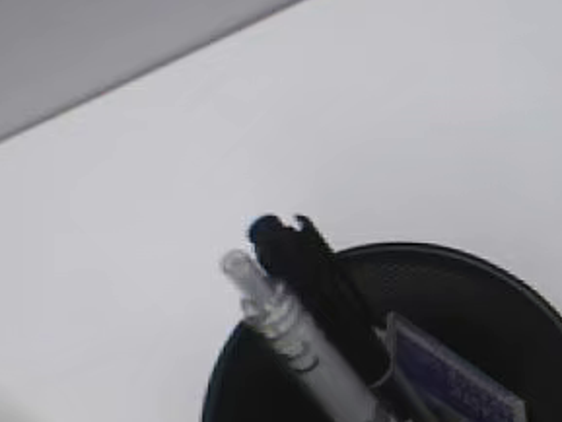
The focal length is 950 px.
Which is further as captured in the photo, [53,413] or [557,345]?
[53,413]

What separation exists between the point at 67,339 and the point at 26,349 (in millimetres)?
14

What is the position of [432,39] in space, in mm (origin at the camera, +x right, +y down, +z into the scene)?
(52, -59, 333)

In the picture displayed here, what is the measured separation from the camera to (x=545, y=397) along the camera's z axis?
199 mm

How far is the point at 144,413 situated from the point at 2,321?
0.194ft

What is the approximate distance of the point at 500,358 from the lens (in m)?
0.212

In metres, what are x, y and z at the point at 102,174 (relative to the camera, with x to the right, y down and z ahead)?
(-0.062, -0.013, 0.333)

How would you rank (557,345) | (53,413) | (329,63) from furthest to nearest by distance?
(329,63) → (53,413) → (557,345)

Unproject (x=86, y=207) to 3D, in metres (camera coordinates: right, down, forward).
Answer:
(-0.066, -0.001, 0.329)

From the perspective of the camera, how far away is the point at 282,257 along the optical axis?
0.188 metres

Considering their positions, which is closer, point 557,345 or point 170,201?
point 557,345

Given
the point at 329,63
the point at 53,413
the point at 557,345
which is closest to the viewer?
the point at 557,345

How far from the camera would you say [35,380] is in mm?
311

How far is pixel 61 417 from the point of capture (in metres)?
0.305

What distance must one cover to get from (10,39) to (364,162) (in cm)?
11.9

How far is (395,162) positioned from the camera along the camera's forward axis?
319 millimetres

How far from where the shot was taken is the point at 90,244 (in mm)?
324

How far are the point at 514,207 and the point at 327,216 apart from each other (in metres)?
0.060

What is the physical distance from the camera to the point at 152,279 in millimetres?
317

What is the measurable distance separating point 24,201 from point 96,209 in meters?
0.026

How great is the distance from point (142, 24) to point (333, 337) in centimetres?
16.4

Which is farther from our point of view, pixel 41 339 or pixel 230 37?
pixel 230 37

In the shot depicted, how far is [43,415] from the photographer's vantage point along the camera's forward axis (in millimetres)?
306
